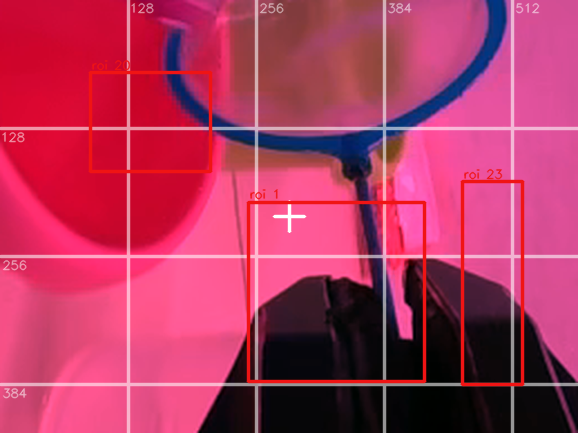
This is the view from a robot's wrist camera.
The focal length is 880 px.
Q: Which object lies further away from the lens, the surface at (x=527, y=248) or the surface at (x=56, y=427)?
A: the surface at (x=527, y=248)
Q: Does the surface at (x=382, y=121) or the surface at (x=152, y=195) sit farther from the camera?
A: the surface at (x=152, y=195)
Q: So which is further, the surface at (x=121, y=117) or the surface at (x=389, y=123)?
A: the surface at (x=121, y=117)
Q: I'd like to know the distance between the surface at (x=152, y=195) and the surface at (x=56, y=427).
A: 11.3 centimetres
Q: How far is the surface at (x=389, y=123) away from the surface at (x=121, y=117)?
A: 7.9 centimetres
